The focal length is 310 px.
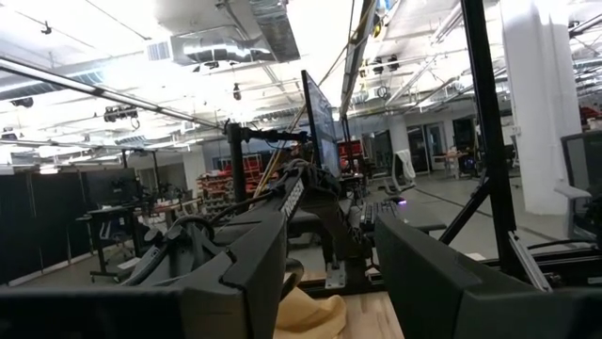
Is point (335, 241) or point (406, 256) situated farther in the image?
point (335, 241)

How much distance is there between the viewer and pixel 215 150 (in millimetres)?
5454

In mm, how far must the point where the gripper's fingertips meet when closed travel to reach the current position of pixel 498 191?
795

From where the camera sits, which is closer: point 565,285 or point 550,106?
point 565,285

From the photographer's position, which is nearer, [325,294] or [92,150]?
[325,294]

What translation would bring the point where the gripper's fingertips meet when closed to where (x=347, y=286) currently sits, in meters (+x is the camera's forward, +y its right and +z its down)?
(0.781, 0.119, 0.316)

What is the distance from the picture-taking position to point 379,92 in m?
5.437

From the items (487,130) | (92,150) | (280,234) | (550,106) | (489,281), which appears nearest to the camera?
(489,281)

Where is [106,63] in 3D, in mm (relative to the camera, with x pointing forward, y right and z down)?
(3662, -2393, -1321)

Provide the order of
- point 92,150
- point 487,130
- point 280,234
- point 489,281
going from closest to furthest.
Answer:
point 489,281 → point 280,234 → point 487,130 → point 92,150

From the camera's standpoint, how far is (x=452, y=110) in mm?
5437

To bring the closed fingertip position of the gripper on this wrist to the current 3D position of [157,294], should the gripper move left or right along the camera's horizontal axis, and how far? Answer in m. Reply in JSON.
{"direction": "left", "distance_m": 0.027}

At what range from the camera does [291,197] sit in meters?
0.405

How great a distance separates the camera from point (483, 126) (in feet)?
2.377

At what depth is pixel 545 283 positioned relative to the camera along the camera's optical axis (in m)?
0.685

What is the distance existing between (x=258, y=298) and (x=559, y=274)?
39.50 inches

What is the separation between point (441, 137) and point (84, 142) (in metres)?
6.085

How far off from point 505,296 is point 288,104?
5.568 meters

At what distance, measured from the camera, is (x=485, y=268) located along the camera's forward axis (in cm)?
6.5

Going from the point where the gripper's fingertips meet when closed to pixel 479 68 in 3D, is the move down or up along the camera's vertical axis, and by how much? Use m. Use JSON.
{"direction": "up", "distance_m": 0.264}

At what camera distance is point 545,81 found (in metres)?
3.183

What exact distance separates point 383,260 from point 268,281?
3.9 centimetres

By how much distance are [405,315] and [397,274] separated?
1.1cm

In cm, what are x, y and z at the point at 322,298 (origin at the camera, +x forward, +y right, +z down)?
(89.6, 5.5, 37.1)

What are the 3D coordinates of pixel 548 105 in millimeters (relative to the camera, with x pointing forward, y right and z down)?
(3174, 2586, -699)

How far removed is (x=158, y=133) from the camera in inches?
206.38

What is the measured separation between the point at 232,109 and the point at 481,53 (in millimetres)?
5002
